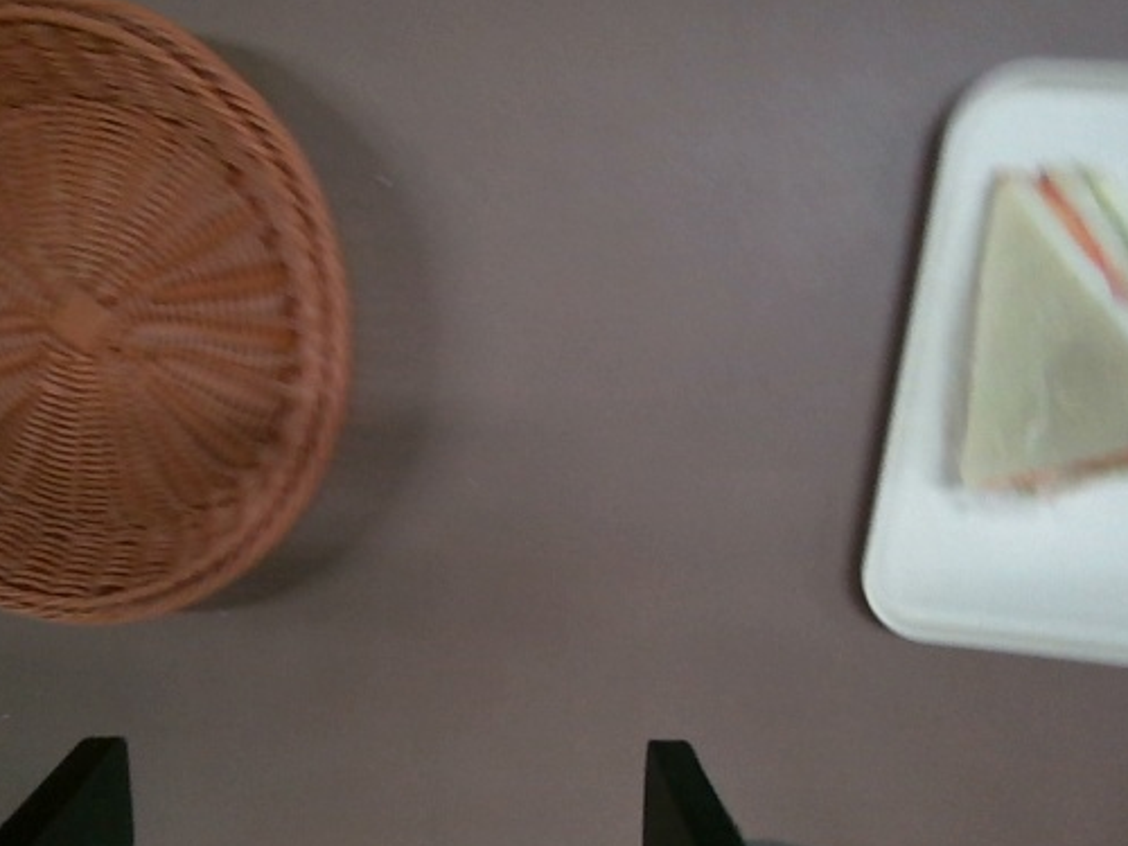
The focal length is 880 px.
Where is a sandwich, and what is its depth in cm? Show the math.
Position in the image: (1072, 357)
Opposite edges: (1067, 170), (1067, 483)
Span in the image = 483 - 170 = 313 px
Real span ≈ 14.2 cm
Depth = focal length * real span / span in the image = 880 * 14.2 / 313 = 39.9 cm
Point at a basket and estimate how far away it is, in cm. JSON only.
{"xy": [59, 296], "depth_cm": 44.4}
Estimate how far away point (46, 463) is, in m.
0.465
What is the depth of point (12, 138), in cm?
43.0
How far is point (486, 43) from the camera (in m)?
0.405
